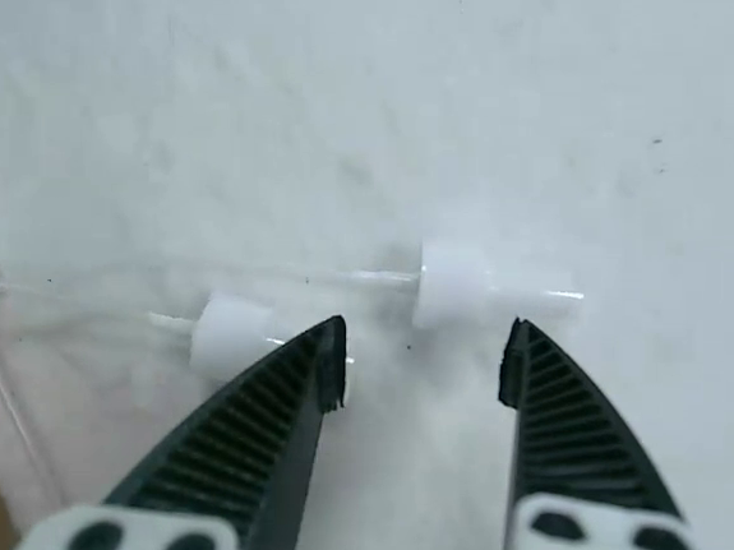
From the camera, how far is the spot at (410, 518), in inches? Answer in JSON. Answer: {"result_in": 6}
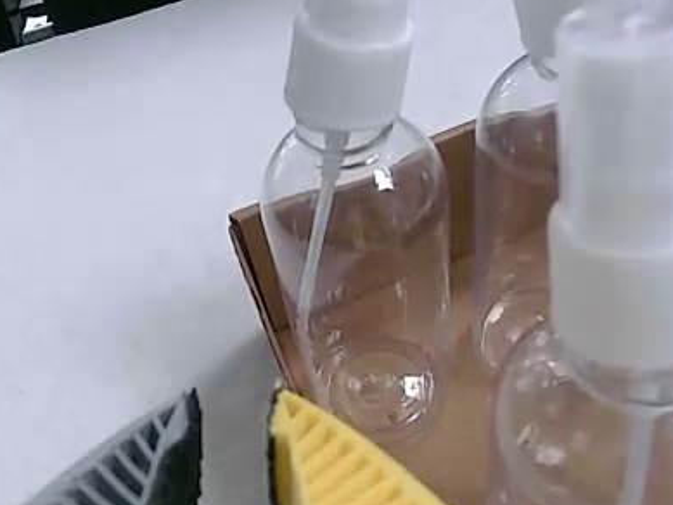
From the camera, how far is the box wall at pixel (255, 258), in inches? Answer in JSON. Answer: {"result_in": 9}
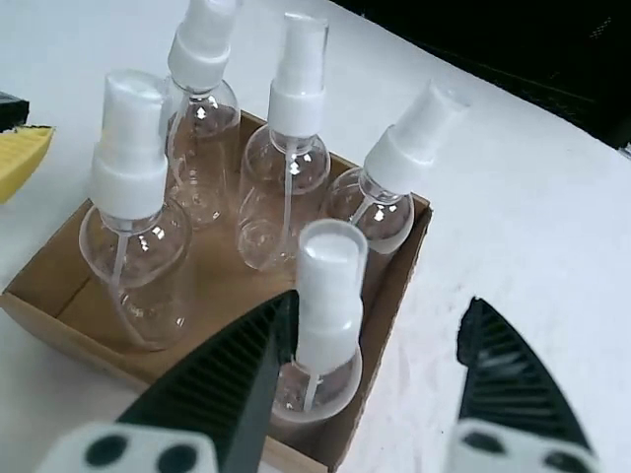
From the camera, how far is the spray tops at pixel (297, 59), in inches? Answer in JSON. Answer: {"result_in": 6}
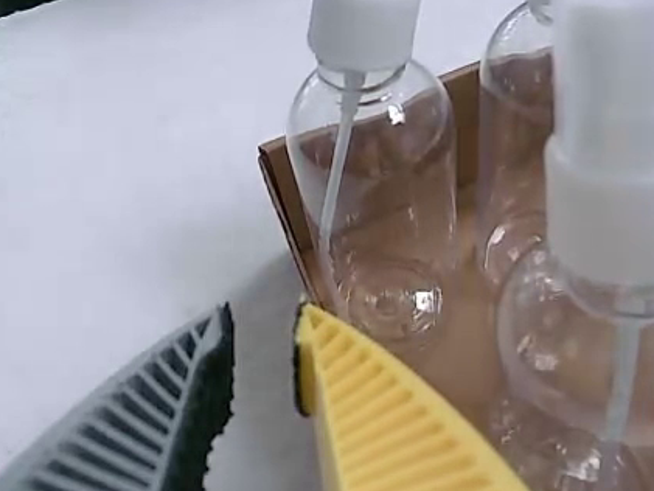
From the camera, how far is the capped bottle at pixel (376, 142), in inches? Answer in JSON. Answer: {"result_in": 6}
